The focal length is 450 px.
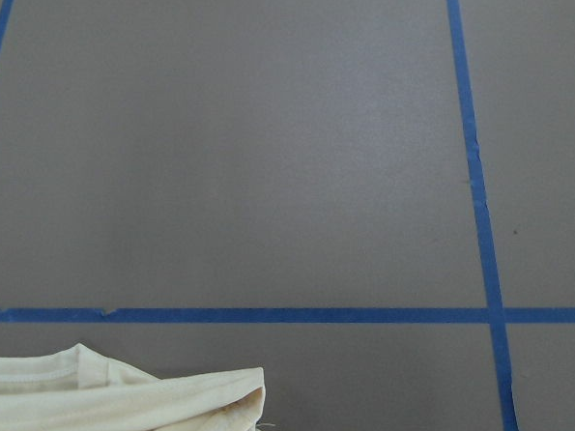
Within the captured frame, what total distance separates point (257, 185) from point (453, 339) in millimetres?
173

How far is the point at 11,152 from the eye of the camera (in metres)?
0.35

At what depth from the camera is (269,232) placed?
324mm

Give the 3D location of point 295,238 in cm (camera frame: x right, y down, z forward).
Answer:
(0.6, 1.6, 32.2)

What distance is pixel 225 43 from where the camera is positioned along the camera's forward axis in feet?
1.25

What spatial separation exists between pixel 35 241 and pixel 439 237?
295 millimetres

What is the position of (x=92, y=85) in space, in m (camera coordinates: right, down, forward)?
(-0.164, -0.109, 0.373)

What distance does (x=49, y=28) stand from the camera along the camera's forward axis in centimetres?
39.5

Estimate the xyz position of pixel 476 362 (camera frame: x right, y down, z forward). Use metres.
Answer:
(0.122, 0.095, 0.289)

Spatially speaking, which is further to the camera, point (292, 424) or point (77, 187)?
point (77, 187)

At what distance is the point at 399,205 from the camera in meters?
0.33

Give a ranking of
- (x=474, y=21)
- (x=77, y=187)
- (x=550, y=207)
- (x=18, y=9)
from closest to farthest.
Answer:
(x=550, y=207)
(x=77, y=187)
(x=474, y=21)
(x=18, y=9)

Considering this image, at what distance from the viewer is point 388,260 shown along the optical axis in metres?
0.31

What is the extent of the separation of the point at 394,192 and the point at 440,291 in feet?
0.25

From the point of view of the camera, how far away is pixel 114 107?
1.197 feet

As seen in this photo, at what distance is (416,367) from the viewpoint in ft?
0.95

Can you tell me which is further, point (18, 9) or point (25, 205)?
point (18, 9)

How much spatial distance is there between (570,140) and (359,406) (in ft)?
0.82

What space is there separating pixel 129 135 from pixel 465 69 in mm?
276

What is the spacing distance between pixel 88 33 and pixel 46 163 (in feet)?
0.42

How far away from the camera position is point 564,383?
0.28m

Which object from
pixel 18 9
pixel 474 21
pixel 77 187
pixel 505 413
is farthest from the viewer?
pixel 18 9

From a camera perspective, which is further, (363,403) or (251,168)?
(251,168)
